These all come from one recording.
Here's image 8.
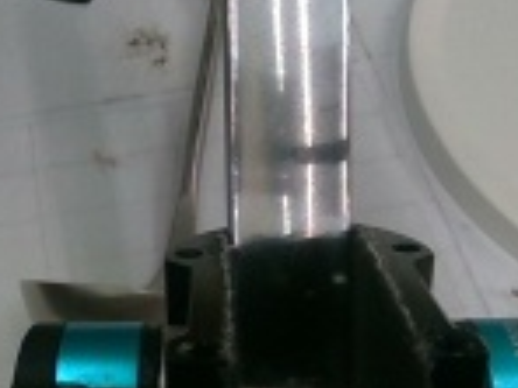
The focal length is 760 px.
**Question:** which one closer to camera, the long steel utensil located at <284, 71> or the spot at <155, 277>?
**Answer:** the long steel utensil located at <284, 71>

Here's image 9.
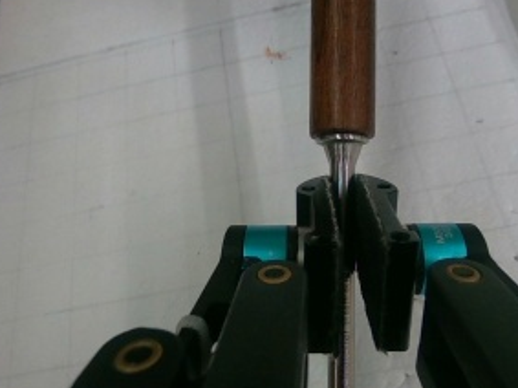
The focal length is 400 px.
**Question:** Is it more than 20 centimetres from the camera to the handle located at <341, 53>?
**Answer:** no

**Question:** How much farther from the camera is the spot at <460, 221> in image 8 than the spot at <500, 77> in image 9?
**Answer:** 9.2 centimetres

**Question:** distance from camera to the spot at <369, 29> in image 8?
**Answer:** 29.6 centimetres

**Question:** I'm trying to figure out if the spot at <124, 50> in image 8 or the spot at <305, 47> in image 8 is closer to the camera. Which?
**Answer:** the spot at <305, 47> in image 8

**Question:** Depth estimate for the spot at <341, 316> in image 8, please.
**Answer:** 9.6 centimetres

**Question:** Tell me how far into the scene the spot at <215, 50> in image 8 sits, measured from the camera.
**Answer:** 28.4 centimetres

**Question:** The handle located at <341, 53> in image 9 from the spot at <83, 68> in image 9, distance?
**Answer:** 15.5 centimetres

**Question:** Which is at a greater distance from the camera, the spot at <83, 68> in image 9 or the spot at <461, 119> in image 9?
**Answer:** the spot at <83, 68> in image 9

